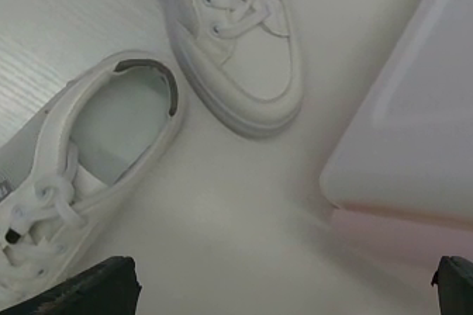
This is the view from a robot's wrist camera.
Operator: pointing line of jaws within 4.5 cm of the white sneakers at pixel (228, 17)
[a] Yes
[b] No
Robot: [b]
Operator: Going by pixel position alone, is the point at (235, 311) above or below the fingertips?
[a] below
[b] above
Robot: [a]
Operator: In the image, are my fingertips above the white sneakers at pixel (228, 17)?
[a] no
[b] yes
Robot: [a]
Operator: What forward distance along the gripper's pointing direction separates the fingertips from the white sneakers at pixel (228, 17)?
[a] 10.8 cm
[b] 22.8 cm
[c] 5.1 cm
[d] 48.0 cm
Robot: [b]
